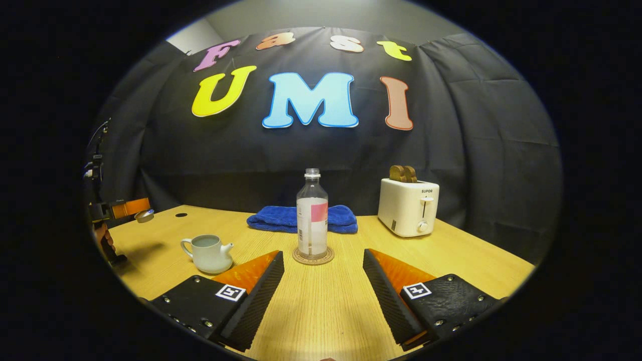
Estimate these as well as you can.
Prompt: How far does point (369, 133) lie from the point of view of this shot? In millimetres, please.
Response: ~548 mm

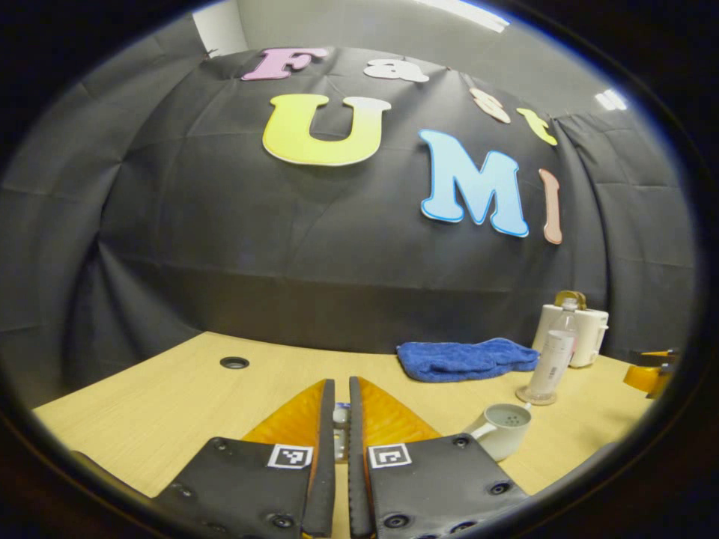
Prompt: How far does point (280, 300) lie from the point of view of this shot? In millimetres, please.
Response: ~535 mm

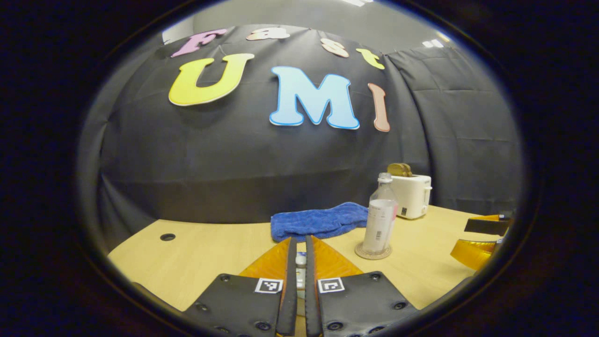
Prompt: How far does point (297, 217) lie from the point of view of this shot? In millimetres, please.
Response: ~508 mm

